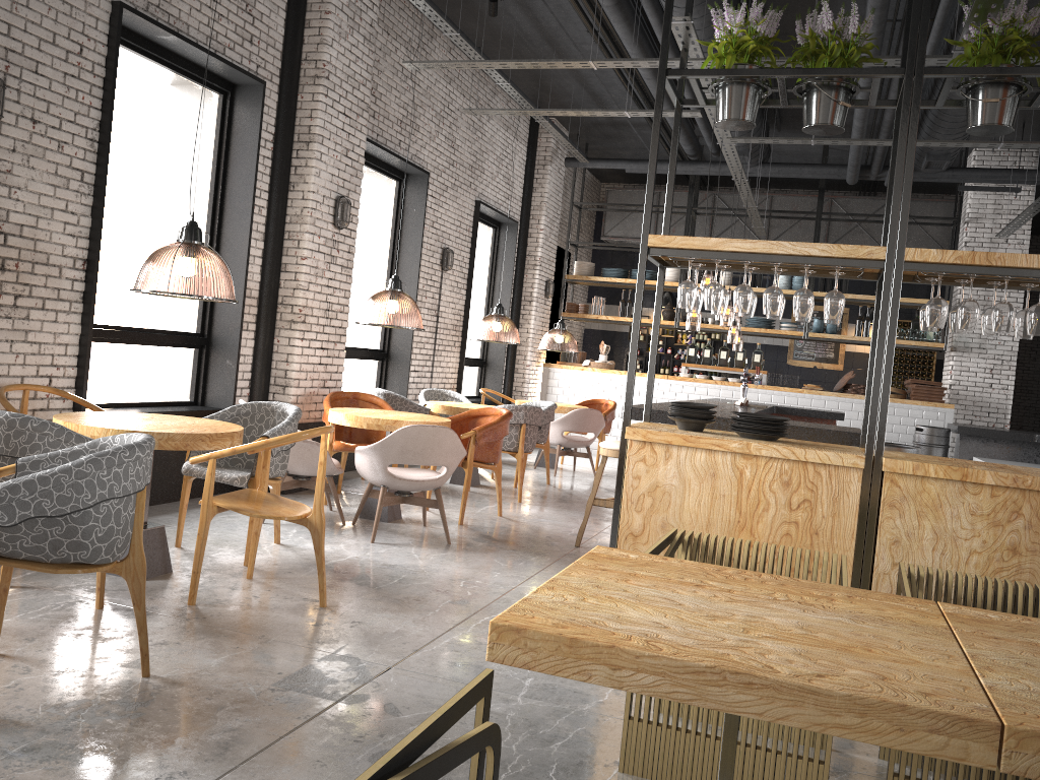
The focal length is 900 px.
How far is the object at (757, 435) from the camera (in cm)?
468.5
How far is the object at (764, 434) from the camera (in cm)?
468.4
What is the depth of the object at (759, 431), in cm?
468.5
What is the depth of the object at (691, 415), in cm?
481.5
